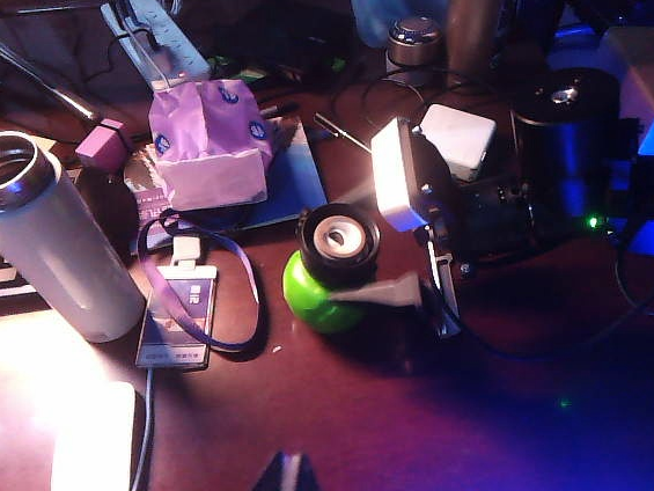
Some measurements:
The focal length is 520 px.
farther of the green apple at (313, 300) and the spot at pixel (646, 78) = spot at pixel (646, 78)
farther of the spot at pixel (527, 268) and the spot at pixel (402, 460) = spot at pixel (527, 268)
farther of the spot at pixel (515, 214) and the spot at pixel (132, 11) = spot at pixel (132, 11)
Euclidean the spot at pixel (649, 315)–the spot at pixel (515, 214) (centimeters) = 22
the spot at pixel (582, 373) camera depth (centimeters) = 45
point-to-point distance the green apple at (313, 300)–the spot at pixel (402, 460) (centimeters) = 14
range the spot at pixel (646, 78) to the spot at pixel (527, 268) (centimeters) = 32
